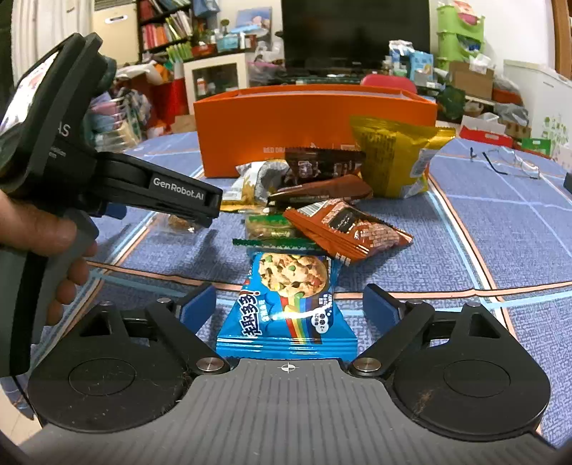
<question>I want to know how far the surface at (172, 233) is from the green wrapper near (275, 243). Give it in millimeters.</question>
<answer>116 millimeters</answer>
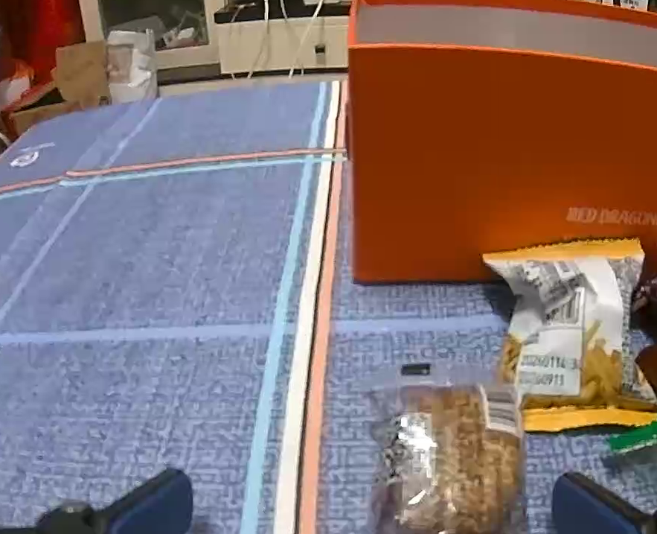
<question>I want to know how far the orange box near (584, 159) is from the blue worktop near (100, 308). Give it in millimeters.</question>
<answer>217 millimeters</answer>
